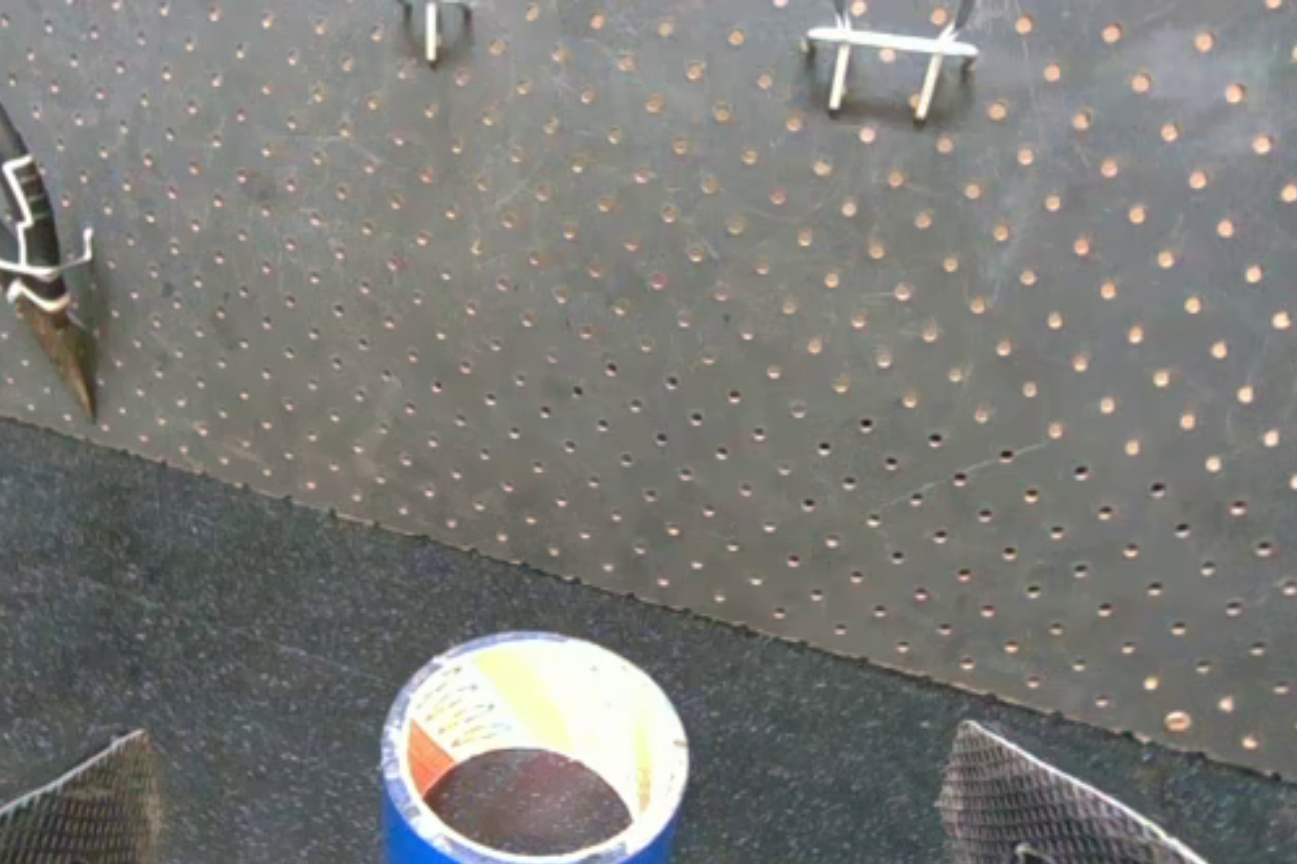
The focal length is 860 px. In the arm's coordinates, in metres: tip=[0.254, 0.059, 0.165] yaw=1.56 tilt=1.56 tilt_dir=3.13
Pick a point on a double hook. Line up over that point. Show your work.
Double hook: pixel (891, 40)
Spot straight below the gripper: below the picture
Offset right in the picture: about 0.100 m
Offset up in the picture: about 0.249 m
Picture right, in the arm's axes = (cos(yaw), sin(yaw)) = (cos(1.56), sin(1.56)) = (0.011, 1.000)
Picture up, in the arm's axes = (-sin(yaw), cos(yaw)) = (-1.000, 0.011)
Move = offset right * picture right + offset up * picture up = 0.100 * (0.011, 1.000) + 0.249 * (-1.000, 0.011) = (-0.248, 0.103) m
New position = tip + move = (0.254, 0.059) + (-0.248, 0.103) = (0.006, 0.162) m
Distance to move = sqrt((-0.248)^2 + 0.103^2) = 0.269 m
Lined up before moving (within 0.02 m)? 0.269 >= 0.02, so no
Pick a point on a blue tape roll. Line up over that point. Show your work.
Blue tape roll: pixel (525, 781)
Spot straight below the gripper: below the picture
Offset right in the picture: about 0.005 m
Offset up in the picture: about 0.137 m
Picture right, in the arm's axes = (cos(yaw), sin(yaw)) = (cos(1.56), sin(1.56)) = (0.011, 1.000)
Picture up, in the arm's axes = (-sin(yaw), cos(yaw)) = (-1.000, 0.011)
Move = offset right * picture right + offset up * picture up = 0.005 * (0.011, 1.000) + 0.137 * (-1.000, 0.011) = (-0.137, 0.007) m
New position = tip + move = (0.254, 0.059) + (-0.137, 0.007) = (0.117, 0.066) m
Distance to move = sqrt((-0.137)^2 + 0.007^2) = 0.137 m
Lined up before moving (within 0.02 m)? 0.137 >= 0.02, so no
